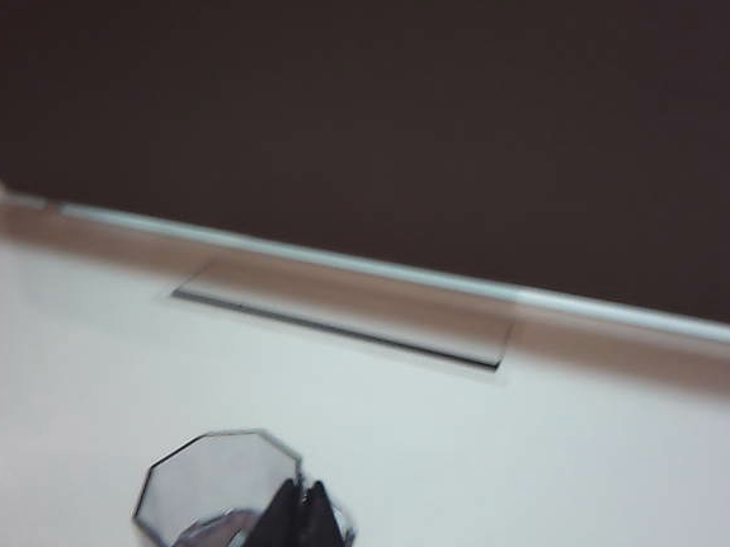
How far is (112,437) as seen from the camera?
452 mm

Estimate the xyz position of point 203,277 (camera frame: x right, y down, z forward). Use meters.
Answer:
(-0.194, 0.005, 0.694)

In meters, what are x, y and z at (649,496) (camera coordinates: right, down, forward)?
(0.205, 0.161, 0.417)

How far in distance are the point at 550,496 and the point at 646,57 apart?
1.188 feet

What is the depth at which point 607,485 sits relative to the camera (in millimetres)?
425

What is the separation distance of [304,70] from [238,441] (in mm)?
421

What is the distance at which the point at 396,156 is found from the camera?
24.26 inches

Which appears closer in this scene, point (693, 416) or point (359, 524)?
point (359, 524)

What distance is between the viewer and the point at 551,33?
19.92 inches

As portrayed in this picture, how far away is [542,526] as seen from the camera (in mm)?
391

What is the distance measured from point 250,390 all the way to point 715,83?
46.7 centimetres

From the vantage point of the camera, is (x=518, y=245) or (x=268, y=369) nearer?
(x=268, y=369)

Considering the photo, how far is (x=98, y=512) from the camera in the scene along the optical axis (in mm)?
388

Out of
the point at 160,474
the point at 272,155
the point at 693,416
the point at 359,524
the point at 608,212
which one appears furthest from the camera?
the point at 272,155

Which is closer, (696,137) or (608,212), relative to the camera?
(696,137)

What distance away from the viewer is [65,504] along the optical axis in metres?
0.392

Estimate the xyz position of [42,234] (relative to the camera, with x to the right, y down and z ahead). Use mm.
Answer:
(-442, -54, 793)

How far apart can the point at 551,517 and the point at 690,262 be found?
0.986ft

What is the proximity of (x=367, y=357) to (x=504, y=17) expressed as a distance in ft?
1.092

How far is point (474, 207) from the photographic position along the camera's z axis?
0.611 meters

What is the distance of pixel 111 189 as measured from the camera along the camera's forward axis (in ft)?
2.616

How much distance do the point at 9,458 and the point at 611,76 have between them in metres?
0.573

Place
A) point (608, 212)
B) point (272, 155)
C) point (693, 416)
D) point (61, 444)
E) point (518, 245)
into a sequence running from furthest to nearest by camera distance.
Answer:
1. point (272, 155)
2. point (518, 245)
3. point (608, 212)
4. point (693, 416)
5. point (61, 444)
